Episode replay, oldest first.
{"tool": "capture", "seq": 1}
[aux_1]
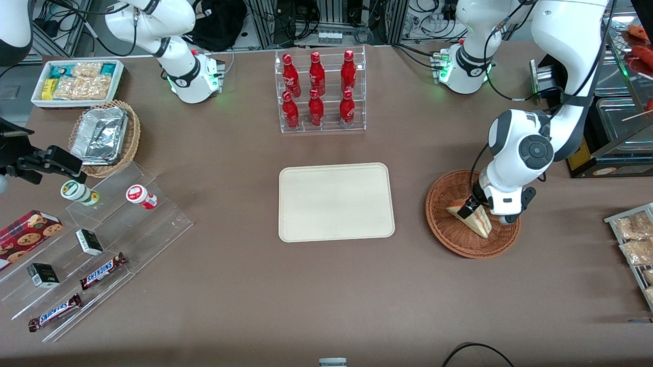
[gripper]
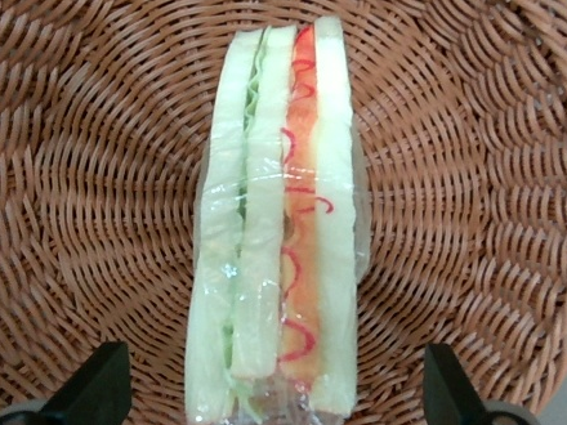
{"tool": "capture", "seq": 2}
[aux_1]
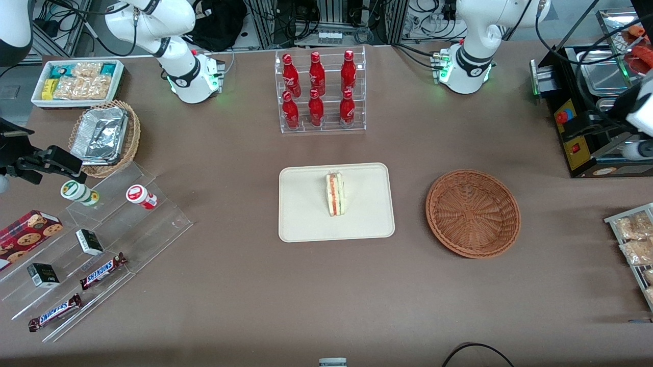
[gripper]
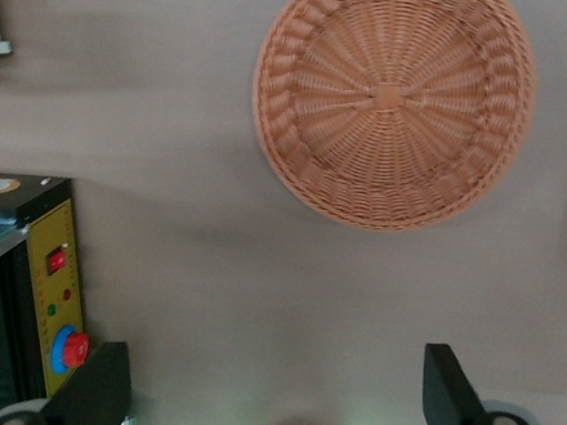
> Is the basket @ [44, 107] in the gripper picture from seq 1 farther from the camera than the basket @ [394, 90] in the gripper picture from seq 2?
No.
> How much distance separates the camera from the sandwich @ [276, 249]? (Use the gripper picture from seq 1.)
14.6 centimeters.
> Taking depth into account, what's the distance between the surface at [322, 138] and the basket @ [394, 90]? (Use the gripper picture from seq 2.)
9.8 centimeters.
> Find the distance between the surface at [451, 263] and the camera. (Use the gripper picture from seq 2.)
62.9 centimeters.
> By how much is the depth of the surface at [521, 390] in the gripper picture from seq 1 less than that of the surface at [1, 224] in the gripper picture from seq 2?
31.8 centimeters.
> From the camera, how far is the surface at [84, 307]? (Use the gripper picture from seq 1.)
26.2 centimeters.
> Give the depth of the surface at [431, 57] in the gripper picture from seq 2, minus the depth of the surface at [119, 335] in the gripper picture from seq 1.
26.6 centimeters.
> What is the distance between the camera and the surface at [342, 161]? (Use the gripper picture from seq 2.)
58.3 centimeters.
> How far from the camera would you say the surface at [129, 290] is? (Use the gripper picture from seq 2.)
68.4 centimeters.
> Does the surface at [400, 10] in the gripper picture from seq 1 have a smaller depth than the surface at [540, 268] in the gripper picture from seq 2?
Yes.
